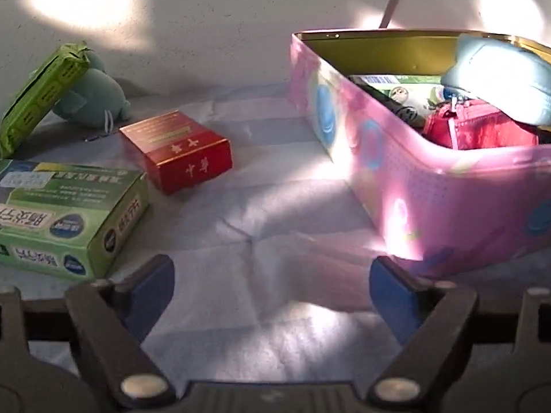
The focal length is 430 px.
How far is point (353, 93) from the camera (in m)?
0.26
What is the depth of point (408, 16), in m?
0.51
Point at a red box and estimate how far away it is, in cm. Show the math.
Location: (182, 153)
Opposite edges: (143, 161), (218, 134)
Apparent size = √((218 - 143)² + (161 - 134)²) = 80 px
Real size ≈ 5.6 cm
Depth = focal length × real size / apparent size = 430 × 5.6 / 80 = 30.1 cm
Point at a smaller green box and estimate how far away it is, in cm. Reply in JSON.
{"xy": [51, 218], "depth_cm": 21.0}
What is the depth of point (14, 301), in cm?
8.1
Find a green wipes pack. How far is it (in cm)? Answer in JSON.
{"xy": [49, 83], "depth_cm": 32.4}
